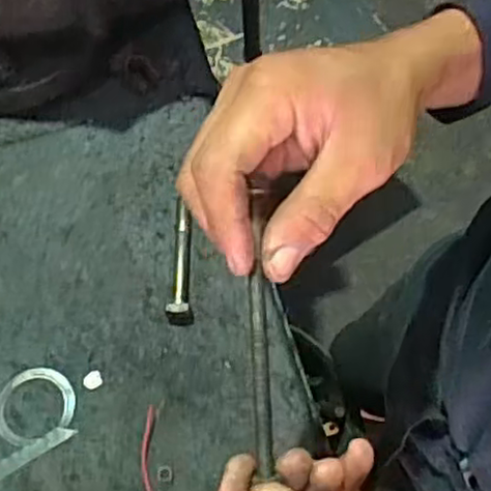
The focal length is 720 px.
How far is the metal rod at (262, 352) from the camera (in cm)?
30.9
